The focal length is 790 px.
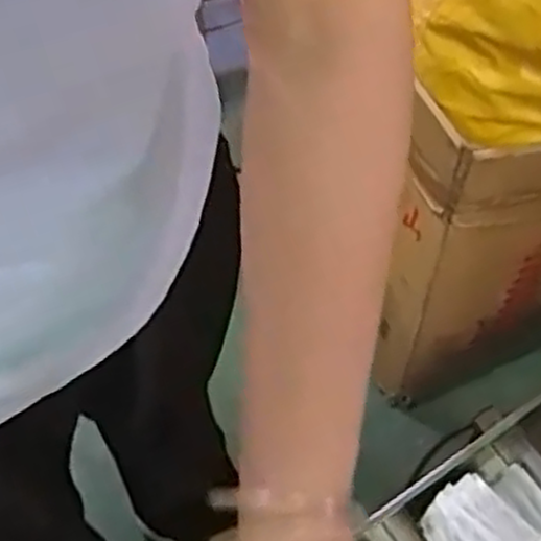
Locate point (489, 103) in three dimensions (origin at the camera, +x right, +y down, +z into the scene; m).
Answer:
(0.230, -0.175, 0.788)

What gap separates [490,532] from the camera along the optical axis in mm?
769

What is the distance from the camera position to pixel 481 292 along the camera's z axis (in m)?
1.030

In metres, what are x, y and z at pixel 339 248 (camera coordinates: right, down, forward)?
(0.028, -0.009, 0.309)

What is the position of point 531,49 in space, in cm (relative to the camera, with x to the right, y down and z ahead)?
(25.8, -21.8, 73.2)

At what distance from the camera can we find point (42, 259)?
0.362 metres

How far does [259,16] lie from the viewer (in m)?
0.316

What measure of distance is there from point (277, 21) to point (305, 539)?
0.641 feet

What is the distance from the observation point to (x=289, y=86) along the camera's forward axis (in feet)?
1.024

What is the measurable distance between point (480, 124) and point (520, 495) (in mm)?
400

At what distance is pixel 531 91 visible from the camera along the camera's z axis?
30.15 inches

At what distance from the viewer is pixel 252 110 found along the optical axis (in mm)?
331

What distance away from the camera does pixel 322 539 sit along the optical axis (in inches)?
11.53

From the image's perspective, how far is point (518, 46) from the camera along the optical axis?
2.420 feet
